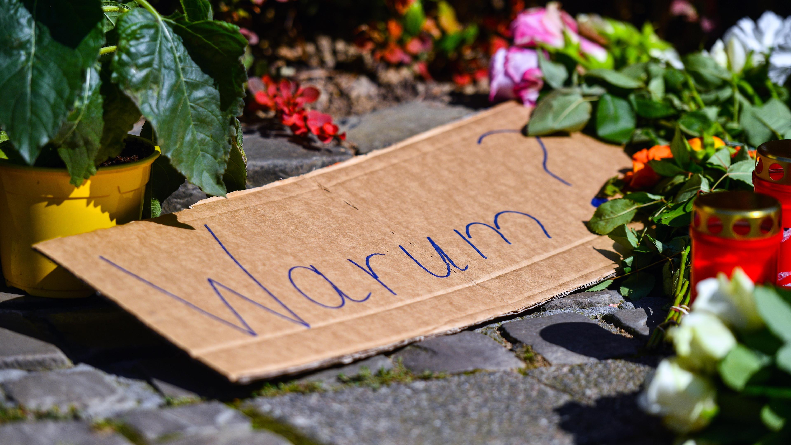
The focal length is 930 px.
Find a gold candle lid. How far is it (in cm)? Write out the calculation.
Pixel: (736, 215)
Edges: (692, 213), (779, 217)
Size in pixels = √((779 − 692)² + (217 − 213)²) = 87 px
Actual size ≈ 5.8 cm
Depth = focal length × actual size ÷ size in pixels = 930 × 5.8 ÷ 87 = 62.0 cm
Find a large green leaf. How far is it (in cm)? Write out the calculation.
Pixel: (174, 98)
Edges: (126, 13), (225, 193)
Size in pixels = √((225 − 126)² + (193 − 13)²) = 205 px
Actual size ≈ 15.3 cm
Depth = focal length × actual size ÷ size in pixels = 930 × 15.3 ÷ 205 = 69.4 cm
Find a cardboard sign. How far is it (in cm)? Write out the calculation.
Pixel: (364, 249)
Edges: (103, 293), (625, 162)
Size in pixels = √((625 − 103)² + (293 − 162)²) = 538 px
Actual size ≈ 44.3 cm
Depth = focal length × actual size ÷ size in pixels = 930 × 44.3 ÷ 538 = 76.6 cm
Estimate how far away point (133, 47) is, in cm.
67.5
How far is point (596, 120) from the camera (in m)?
1.011
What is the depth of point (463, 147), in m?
0.969
